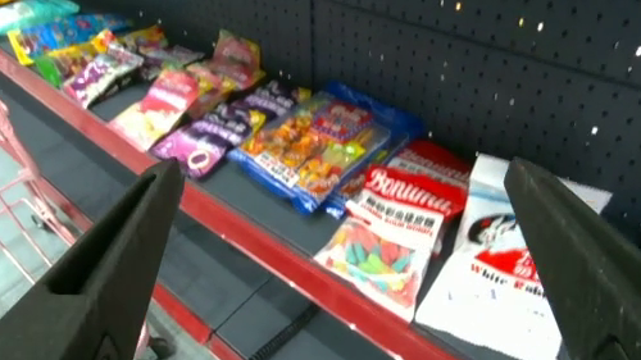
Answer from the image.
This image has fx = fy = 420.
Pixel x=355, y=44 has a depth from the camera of 26 inches.
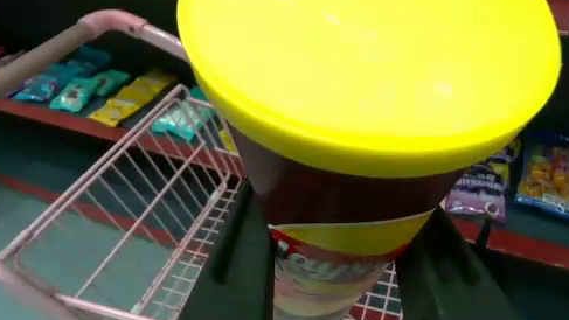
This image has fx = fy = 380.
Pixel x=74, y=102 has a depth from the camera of 44 inches.
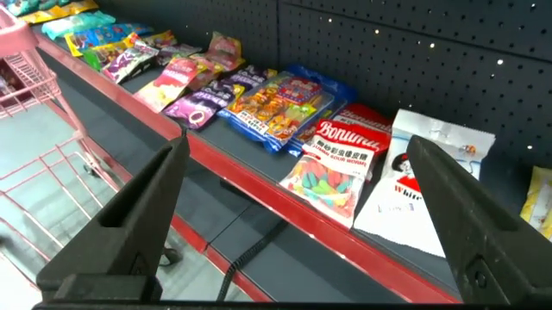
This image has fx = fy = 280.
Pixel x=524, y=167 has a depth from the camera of 19 inches.
